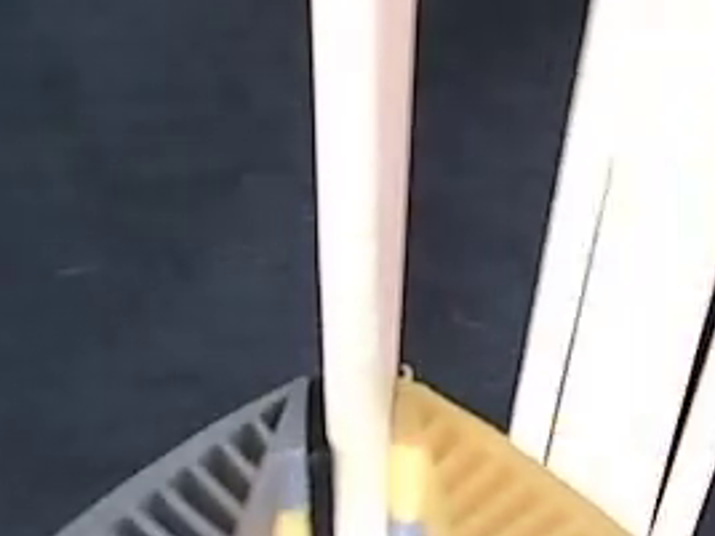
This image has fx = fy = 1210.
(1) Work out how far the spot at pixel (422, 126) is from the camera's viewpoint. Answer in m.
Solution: 0.160 meters
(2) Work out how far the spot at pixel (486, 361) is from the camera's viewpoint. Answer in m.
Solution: 0.171 meters
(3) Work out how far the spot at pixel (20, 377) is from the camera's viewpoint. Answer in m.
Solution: 0.188 meters
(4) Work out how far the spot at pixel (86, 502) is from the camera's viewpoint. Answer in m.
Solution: 0.194 meters
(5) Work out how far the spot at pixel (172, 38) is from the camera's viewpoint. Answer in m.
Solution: 0.162 meters
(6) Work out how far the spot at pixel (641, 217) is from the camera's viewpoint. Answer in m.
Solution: 0.159 meters
